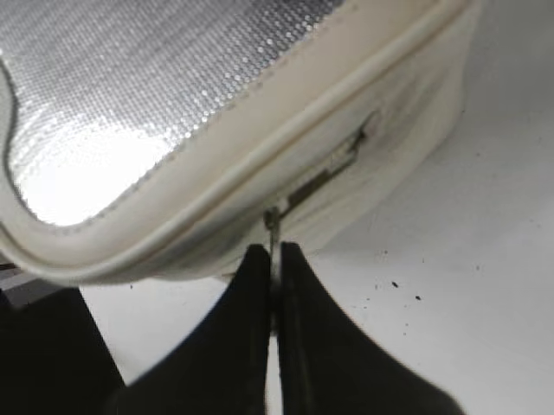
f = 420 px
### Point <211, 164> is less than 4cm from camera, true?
no

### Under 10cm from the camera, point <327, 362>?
yes

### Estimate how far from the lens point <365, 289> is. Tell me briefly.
Roughly 20.7cm.

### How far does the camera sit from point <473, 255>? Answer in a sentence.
The camera is 18.9cm from point <473, 255>.

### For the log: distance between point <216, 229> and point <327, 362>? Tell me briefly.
4.0cm

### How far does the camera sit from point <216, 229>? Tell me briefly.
9.5cm.

